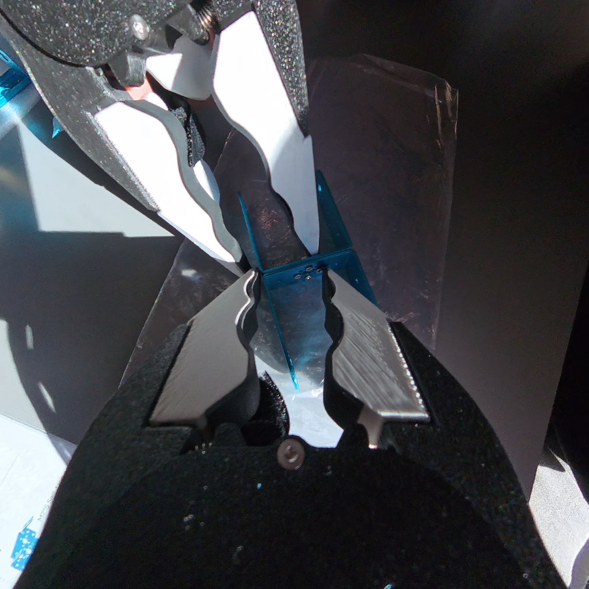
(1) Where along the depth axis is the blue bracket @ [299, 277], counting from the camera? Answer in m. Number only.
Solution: 0.155
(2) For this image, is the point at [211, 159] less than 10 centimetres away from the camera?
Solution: No
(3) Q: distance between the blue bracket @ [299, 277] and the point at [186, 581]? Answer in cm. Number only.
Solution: 13.1
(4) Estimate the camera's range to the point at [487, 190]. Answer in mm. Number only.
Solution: 183
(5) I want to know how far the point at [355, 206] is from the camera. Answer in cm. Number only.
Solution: 18.1
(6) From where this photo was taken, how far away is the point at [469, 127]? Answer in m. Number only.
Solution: 0.198
